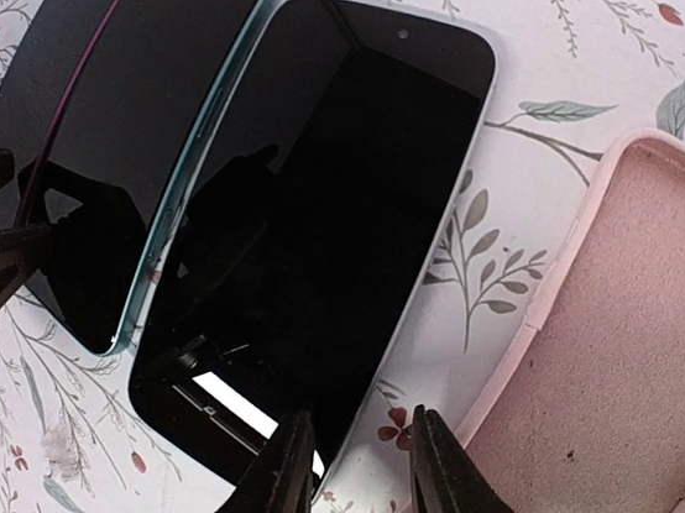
How far is the black phone seen at (x=177, y=21) laterally from where the fingertips are? Answer: left: 63 mm
How much farther forward along the gripper's axis is the black phone seen at (x=177, y=21) than the fingertips? Answer: 84 mm
how much distance between gripper fingers and the pink case seen at (x=612, y=408) Answer: 67 mm
